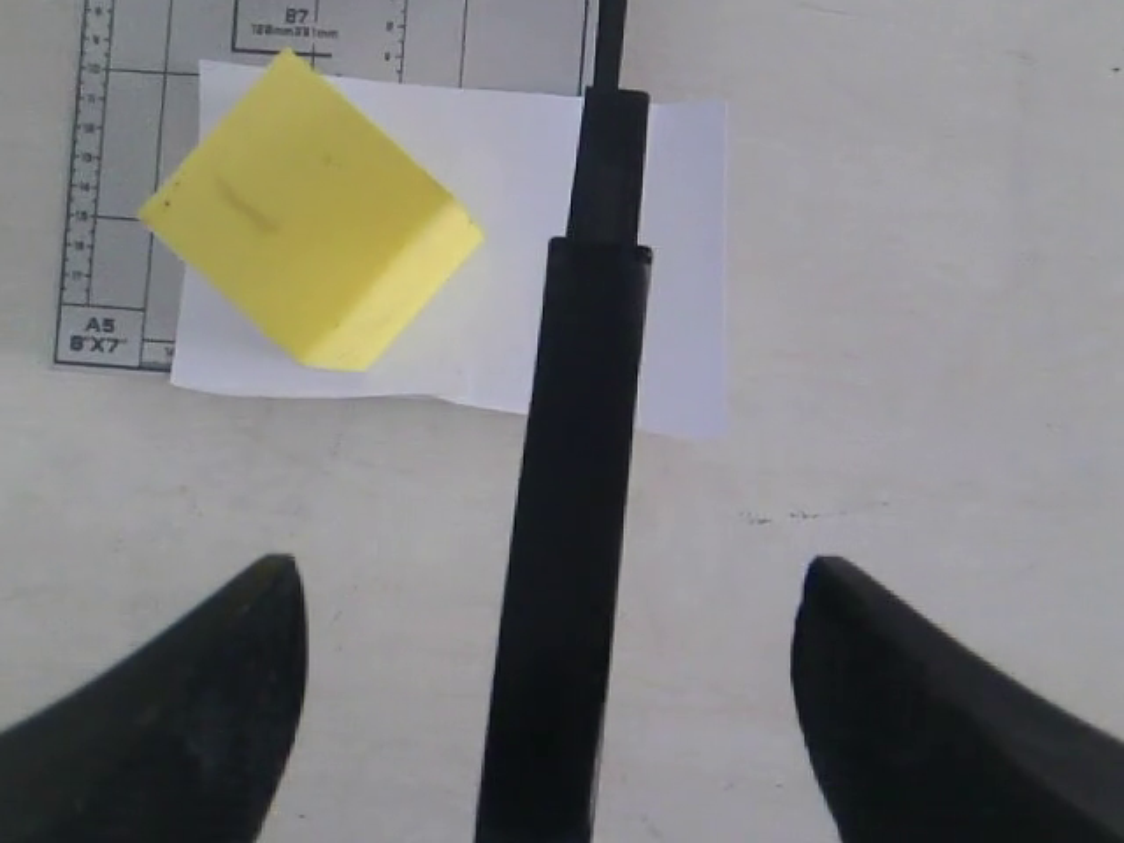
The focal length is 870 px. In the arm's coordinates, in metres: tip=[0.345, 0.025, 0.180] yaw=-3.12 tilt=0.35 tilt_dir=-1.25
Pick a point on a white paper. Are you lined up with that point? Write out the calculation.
White paper: pixel (685, 264)
Spot straight below the gripper: (563, 587)
Offset right in the image ≈ 0.028 m
Offset up in the image ≈ 0.069 m
Image right, in the arm's axes = (cos(yaw), sin(yaw)) = (cos(-3.12), sin(-3.12)) = (-1.000, -0.022)
Image up, in the arm's axes = (-sin(yaw), cos(yaw)) = (0.022, -1.000)
Move = offset right × image right + offset up × image up = 0.028 × (-1.000, -0.022) + 0.069 × (0.022, -1.000) = (-0.026, -0.070) m
Target = tip + move = (0.345, 0.025) + (-0.026, -0.070) = (0.319, -0.045) m
Length of the move = √((-0.026)² + (-0.070)²) = 0.075 m
Lined up (within 0.02 m)? 0.075 ≥ 0.02, so no
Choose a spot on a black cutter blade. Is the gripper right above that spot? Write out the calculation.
Black cutter blade: pixel (580, 529)
Spot straight below the gripper: (563, 587)
Offset right in the image ≈ 0.002 m
Offset up in the image ≈ 0.009 m
Image right, in the arm's axes = (cos(yaw), sin(yaw)) = (cos(-3.12), sin(-3.12)) = (-1.000, -0.022)
Image up, in the arm's axes = (-sin(yaw), cos(yaw)) = (0.022, -1.000)
Move = offset right × image right + offset up × image up = 0.002 × (-1.000, -0.022) + 0.009 × (0.022, -1.000) = (-0.002, -0.009) m
Target = tip + move = (0.345, 0.025) + (-0.002, -0.009) = (0.343, 0.016) m
Length of the move = √((-0.002)² + (-0.009)²) = 0.009 m
Lined up (within 0.02 m)? 0.009 < 0.02, so yes
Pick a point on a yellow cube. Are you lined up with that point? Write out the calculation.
Yellow cube: pixel (308, 211)
Spot straight below the gripper: (563, 587)
Offset right in the image ≈ -0.074 m
Offset up in the image ≈ 0.076 m
Image right, in the arm's axes = (cos(yaw), sin(yaw)) = (cos(-3.12), sin(-3.12)) = (-1.000, -0.022)
Image up, in the arm's axes = (-sin(yaw), cos(yaw)) = (0.022, -1.000)
Move = offset right × image right + offset up × image up = -0.074 × (-1.000, -0.022) + 0.076 × (0.022, -1.000) = (0.076, -0.074) m
Target = tip + move = (0.345, 0.025) + (0.076, -0.074) = (0.421, -0.049) m
Length of the move = √(0.076² + (-0.074)²) = 0.106 m
Lined up (within 0.02 m)? 0.106 ≥ 0.02, so no
